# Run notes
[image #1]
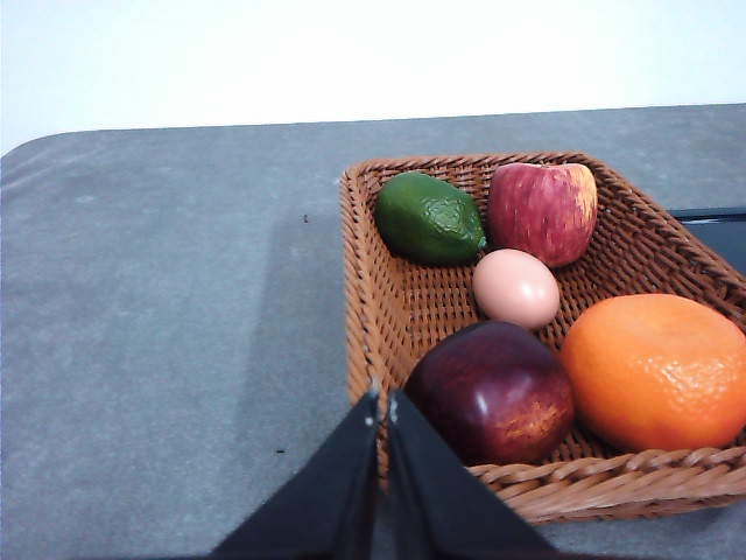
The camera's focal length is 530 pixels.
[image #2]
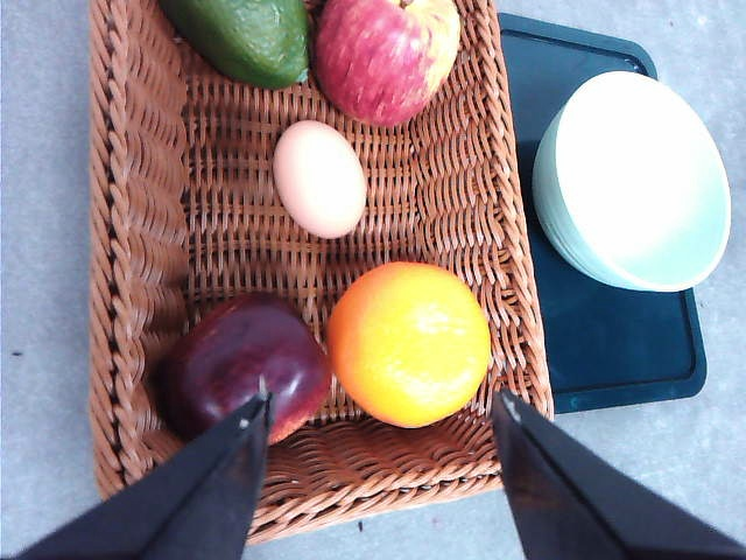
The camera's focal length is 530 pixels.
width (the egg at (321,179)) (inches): 1.6
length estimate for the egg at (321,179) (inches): 2.3
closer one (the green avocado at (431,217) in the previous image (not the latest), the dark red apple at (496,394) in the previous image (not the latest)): dark red apple
